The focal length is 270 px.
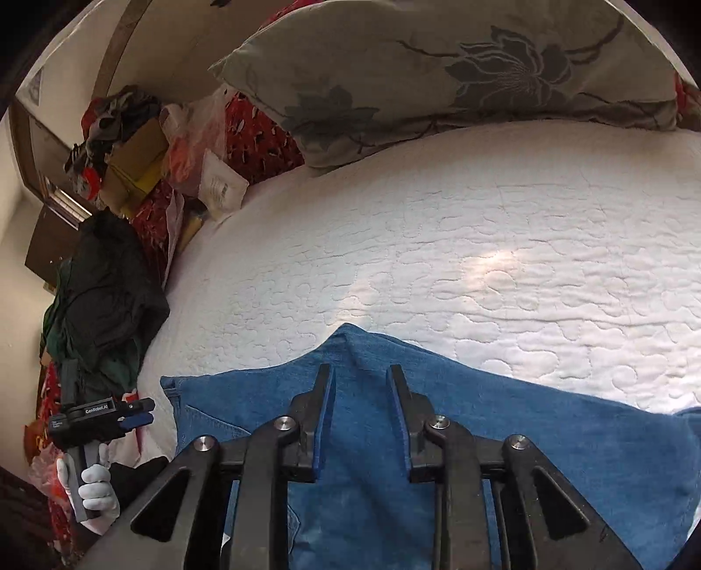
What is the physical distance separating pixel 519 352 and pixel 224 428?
253 mm

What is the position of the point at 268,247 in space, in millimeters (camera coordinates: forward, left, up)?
(366, 130, 76)

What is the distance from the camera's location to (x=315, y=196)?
0.37 meters

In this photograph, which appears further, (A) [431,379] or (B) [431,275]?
(B) [431,275]

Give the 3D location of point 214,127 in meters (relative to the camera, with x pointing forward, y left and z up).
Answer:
(0.463, 0.334, 0.397)

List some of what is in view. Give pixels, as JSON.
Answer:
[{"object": "floral pillow", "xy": [438, 65]}]

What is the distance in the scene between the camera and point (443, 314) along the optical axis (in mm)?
191

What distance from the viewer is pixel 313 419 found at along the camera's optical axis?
0.08 metres

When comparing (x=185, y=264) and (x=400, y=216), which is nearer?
(x=400, y=216)

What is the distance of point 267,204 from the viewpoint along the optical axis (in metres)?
0.45

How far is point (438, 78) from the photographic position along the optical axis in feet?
0.69

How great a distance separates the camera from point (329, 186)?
1.186 feet

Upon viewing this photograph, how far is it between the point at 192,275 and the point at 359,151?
423 millimetres

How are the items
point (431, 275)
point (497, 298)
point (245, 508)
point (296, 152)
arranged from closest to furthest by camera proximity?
point (245, 508), point (497, 298), point (431, 275), point (296, 152)

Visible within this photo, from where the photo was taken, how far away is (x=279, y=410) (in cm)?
19.5

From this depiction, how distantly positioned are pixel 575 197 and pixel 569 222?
0.110ft

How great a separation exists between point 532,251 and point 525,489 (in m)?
0.18

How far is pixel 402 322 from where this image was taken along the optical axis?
0.20 meters
